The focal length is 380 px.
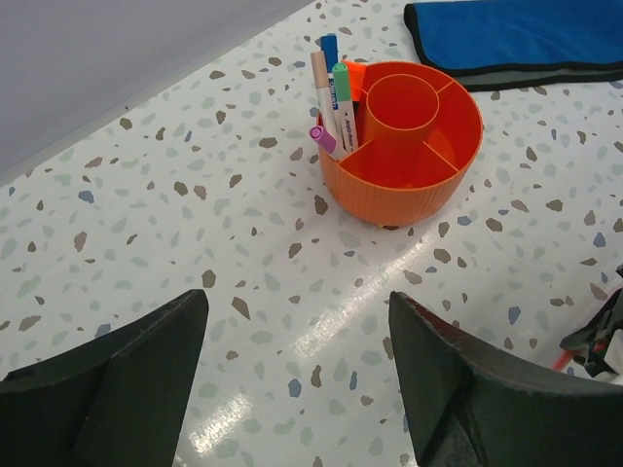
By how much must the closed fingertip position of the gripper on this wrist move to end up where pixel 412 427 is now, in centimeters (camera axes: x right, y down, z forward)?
(3.7, 3.3, -3.4)

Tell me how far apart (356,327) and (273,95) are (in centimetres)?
30.0

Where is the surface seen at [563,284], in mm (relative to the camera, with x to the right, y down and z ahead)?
(251, 49, 384)

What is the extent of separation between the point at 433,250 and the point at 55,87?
0.461 meters

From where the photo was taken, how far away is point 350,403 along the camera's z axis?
33.8cm

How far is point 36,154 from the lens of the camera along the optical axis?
0.441 metres

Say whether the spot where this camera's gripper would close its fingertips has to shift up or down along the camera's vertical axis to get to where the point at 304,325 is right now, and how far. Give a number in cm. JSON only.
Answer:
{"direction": "down", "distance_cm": 6.1}

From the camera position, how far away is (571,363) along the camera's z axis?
13.94 inches

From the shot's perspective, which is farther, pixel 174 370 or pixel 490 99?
pixel 490 99

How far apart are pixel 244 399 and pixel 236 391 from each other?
11 mm

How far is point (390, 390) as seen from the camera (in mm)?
343

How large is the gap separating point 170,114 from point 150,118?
2.5 centimetres

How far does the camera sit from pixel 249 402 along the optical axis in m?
0.337

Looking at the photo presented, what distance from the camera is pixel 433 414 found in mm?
95

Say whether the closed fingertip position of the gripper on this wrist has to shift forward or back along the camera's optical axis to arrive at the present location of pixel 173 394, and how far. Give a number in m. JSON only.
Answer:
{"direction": "back", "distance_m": 0.035}

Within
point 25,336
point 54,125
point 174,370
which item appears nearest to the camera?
point 174,370

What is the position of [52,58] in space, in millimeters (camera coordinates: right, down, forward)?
(-287, -192, 405)

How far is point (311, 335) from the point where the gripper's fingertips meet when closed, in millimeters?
224

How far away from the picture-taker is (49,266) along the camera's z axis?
0.383 meters

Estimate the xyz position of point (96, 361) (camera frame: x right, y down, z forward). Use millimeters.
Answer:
(-47, 26, 79)

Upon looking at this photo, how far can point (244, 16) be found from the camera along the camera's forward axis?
1.732 feet

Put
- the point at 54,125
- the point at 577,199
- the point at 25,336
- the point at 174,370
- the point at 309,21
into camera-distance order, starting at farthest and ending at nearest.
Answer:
the point at 309,21, the point at 54,125, the point at 577,199, the point at 25,336, the point at 174,370

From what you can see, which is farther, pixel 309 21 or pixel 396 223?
pixel 309 21

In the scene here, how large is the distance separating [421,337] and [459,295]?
298mm

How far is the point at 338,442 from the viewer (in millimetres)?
326

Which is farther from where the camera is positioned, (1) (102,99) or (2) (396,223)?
(1) (102,99)

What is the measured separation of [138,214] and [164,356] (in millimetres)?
342
